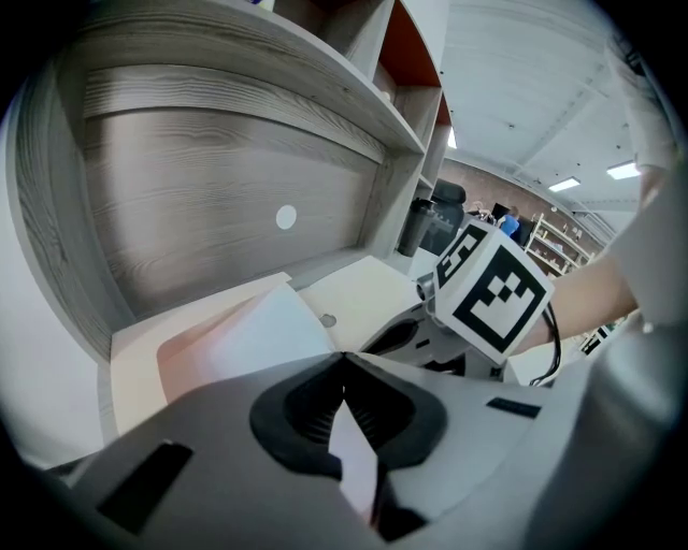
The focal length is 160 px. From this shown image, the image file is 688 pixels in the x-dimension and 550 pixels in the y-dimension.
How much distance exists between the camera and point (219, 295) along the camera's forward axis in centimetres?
16.9

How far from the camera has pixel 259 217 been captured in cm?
26.1

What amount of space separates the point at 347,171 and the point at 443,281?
0.38 metres

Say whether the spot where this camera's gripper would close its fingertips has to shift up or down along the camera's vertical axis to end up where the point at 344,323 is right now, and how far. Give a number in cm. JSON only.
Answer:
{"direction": "down", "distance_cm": 2.7}

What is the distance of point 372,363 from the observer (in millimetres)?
88

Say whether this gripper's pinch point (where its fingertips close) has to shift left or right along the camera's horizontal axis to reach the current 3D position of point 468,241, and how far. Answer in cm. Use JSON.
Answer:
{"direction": "right", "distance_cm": 8.8}

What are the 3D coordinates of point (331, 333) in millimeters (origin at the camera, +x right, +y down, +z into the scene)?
(-20, 89, 236)

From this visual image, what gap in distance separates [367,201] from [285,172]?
30.9 cm

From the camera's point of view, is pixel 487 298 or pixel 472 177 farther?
pixel 472 177

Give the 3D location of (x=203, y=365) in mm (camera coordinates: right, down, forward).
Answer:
(-159, 103, 134)

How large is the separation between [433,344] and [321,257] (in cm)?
36.6

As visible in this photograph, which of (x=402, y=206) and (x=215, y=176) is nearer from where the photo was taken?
(x=215, y=176)

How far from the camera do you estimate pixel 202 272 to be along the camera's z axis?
0.22 meters

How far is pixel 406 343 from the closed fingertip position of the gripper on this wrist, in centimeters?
5.9

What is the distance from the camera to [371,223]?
524 mm

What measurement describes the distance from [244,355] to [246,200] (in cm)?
22.9

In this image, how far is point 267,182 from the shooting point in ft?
0.78

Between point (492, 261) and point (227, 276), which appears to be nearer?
point (492, 261)

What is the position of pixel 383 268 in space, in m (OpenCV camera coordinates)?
(0.107, -0.019, 0.441)

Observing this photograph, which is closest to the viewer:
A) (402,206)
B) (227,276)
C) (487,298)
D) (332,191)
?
(487,298)

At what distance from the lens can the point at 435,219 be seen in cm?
109.6

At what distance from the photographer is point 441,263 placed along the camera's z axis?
5.34 inches

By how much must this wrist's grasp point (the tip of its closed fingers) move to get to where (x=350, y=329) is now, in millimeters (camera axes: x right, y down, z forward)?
(2, 34, 141)

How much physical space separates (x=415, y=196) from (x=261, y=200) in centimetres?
59.4

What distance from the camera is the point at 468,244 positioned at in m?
0.10

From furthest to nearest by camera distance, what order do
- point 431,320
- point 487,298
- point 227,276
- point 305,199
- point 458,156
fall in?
point 458,156, point 305,199, point 227,276, point 431,320, point 487,298

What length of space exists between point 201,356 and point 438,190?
1424 mm
